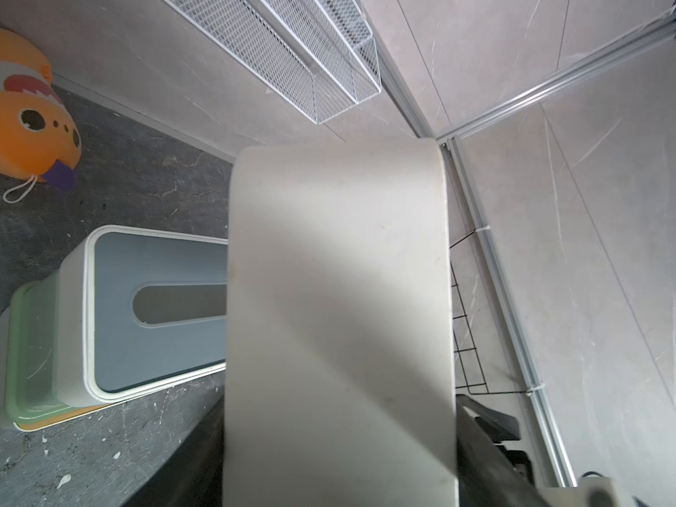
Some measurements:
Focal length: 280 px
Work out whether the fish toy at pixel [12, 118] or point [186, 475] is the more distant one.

The fish toy at pixel [12, 118]

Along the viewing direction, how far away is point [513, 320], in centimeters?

Roughly 68.2 centimeters

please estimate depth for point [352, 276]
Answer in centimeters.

Roughly 7.3 centimeters

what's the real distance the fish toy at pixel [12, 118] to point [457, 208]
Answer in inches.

Roughly 33.3 inches

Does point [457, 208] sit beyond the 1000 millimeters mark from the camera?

No

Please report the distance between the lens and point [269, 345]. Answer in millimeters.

Roughly 74 millimeters

